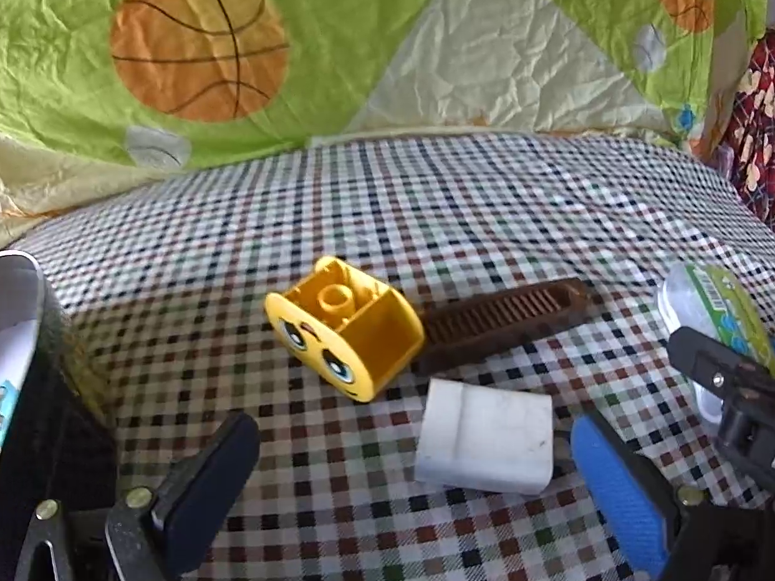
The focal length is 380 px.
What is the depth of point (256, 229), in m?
0.247
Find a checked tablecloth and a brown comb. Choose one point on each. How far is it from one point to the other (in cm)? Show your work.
Checked tablecloth: at (489, 205), depth ≈ 27.6 cm
Brown comb: at (505, 321), depth ≈ 17.6 cm
Difference in the image plane ≈ 8.5 cm
Depth difference = 27.6 - 17.6 = 10.0 cm
Distance = √(difference in the image plane² + depth difference²) = √(8.5² + 10.0²) = 13.1 cm
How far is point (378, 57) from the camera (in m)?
0.284
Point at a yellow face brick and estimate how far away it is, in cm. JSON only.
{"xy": [344, 337], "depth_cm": 12.9}
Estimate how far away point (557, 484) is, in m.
0.130
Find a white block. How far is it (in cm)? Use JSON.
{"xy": [484, 444], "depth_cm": 12.2}
